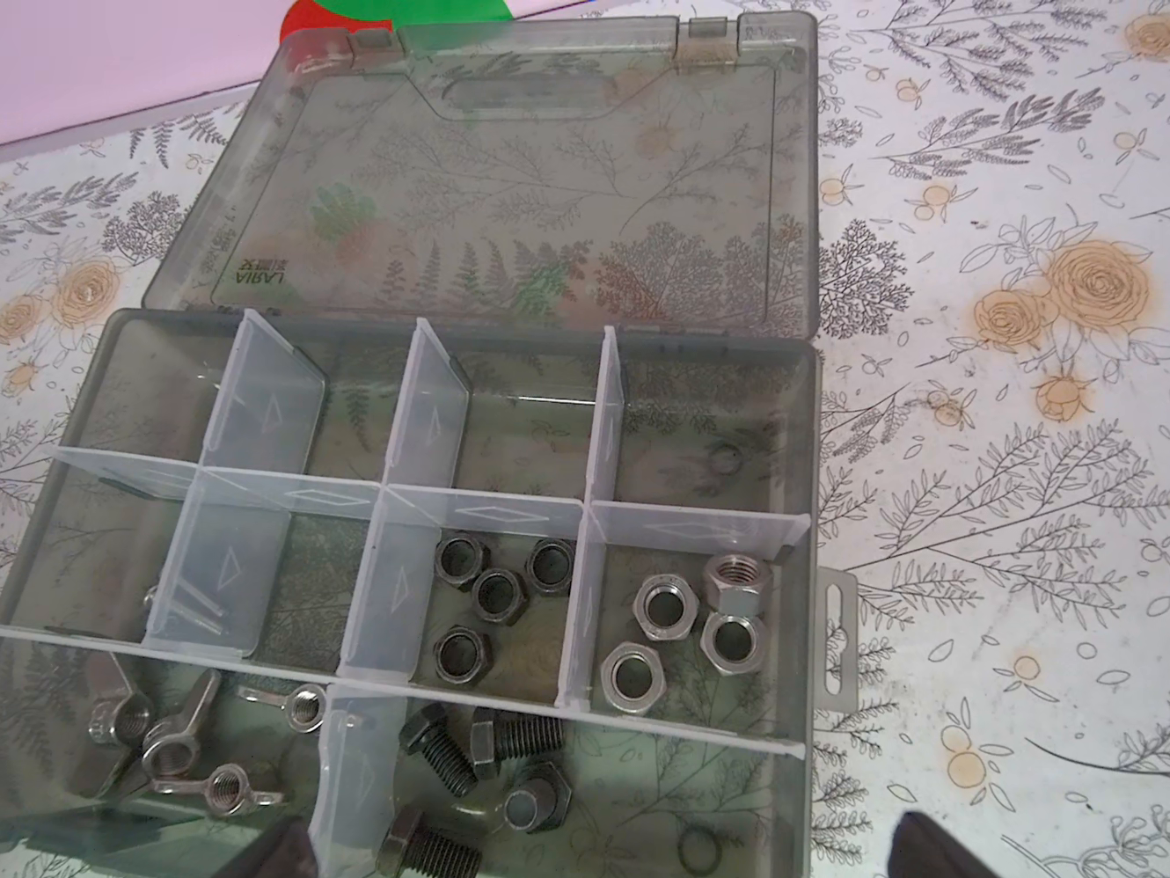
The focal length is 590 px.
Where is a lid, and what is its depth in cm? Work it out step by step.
Position in the image: (556, 173)
Endpoints: (225, 152), (814, 175)
Apparent span = √((814 - 225)² + (175 - 152)²) = 589 px
True span ≈ 30.7 cm
Depth = focal length × true span / apparent span = 590 × 30.7 / 589 = 30.8 cm
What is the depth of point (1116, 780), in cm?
20.7
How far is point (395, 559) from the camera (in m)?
0.22
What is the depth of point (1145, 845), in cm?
20.1
